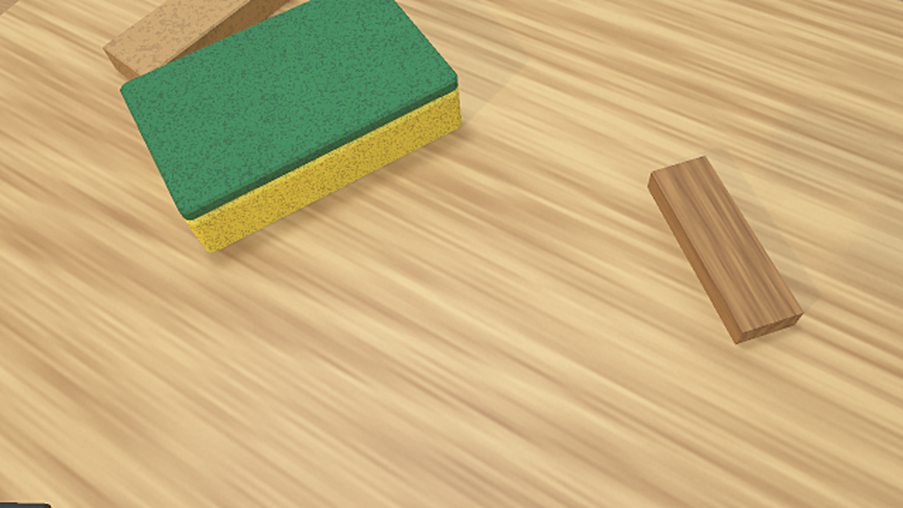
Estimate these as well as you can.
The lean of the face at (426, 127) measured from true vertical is 0°.
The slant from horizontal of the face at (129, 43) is 0°.
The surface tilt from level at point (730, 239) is 0°.
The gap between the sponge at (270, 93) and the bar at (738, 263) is 7.8 cm.
